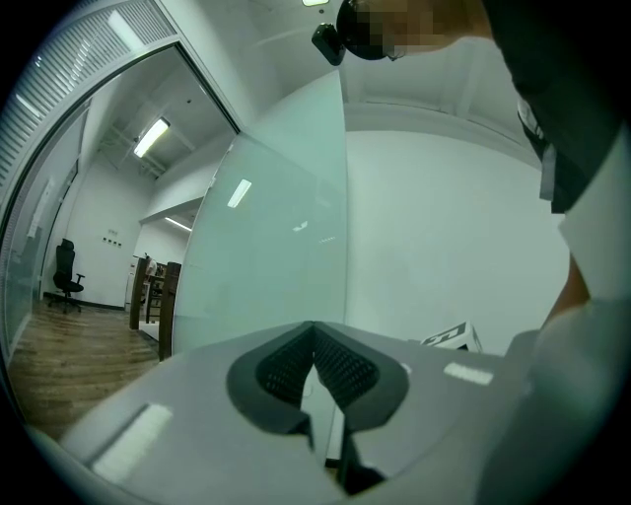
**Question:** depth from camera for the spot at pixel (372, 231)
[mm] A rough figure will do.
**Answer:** approximately 720 mm

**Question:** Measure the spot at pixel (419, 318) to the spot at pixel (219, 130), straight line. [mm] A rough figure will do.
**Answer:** approximately 3197 mm

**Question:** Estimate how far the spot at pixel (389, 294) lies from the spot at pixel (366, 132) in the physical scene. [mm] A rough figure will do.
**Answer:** approximately 1135 mm

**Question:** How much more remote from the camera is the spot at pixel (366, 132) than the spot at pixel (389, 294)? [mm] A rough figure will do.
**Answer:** approximately 297 mm

